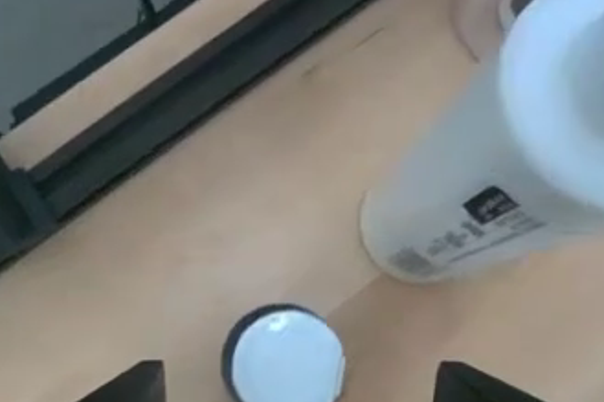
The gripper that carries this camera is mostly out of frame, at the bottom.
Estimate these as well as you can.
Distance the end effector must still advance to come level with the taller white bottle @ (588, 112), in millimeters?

15

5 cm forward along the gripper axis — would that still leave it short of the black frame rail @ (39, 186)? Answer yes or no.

yes

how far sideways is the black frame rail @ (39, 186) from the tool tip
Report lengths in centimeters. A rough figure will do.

9 left

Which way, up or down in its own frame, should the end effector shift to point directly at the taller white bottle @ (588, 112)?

up

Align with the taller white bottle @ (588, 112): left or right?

right

